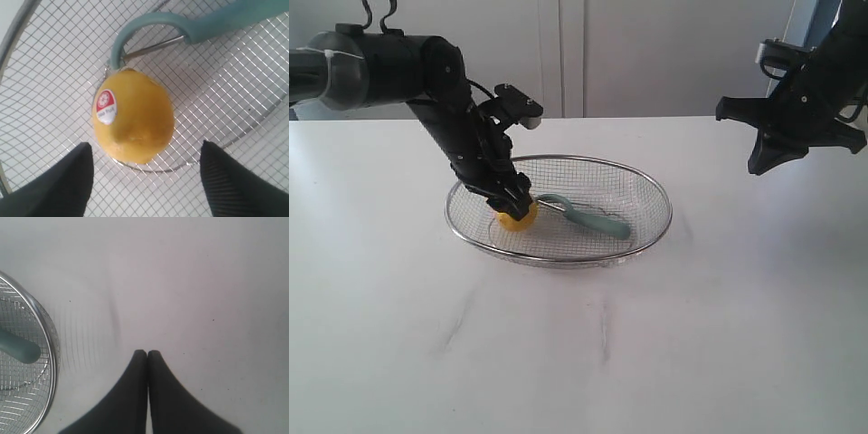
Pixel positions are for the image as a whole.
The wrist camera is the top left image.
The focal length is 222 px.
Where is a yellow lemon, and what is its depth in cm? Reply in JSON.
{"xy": [133, 116], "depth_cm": 13.2}
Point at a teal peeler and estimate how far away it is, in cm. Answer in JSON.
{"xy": [212, 22], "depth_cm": 16.8}
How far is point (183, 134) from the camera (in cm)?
19.1
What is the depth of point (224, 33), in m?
0.181
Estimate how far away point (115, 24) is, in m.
0.178
